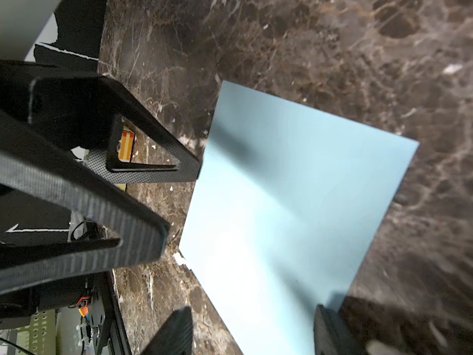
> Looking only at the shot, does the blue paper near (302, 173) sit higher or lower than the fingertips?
higher
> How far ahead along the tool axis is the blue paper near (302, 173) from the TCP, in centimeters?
3.8
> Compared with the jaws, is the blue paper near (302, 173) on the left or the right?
right
